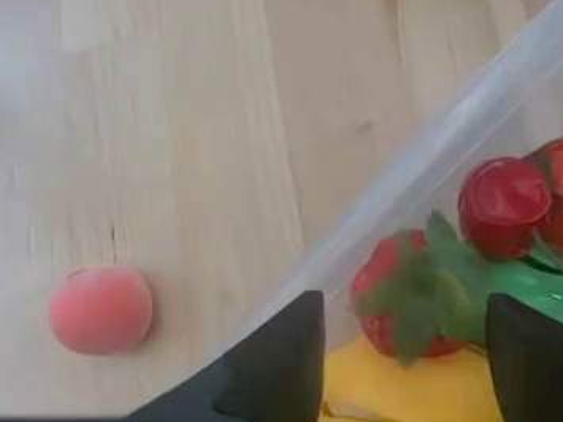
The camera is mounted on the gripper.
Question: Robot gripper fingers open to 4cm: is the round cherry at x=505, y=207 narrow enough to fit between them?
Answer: yes

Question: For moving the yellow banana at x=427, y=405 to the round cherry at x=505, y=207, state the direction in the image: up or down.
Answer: up

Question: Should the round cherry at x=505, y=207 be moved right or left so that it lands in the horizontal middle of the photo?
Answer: left

